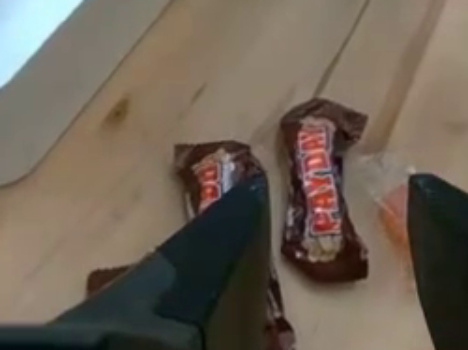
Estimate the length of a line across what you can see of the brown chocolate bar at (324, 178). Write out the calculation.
Real span: about 9.0 cm
Edge pixels: (324, 100), (324, 281)
Apparent span = 281 - 100 = 181 px
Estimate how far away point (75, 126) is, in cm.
29.2
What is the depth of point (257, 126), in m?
0.312
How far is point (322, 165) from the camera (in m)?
0.276
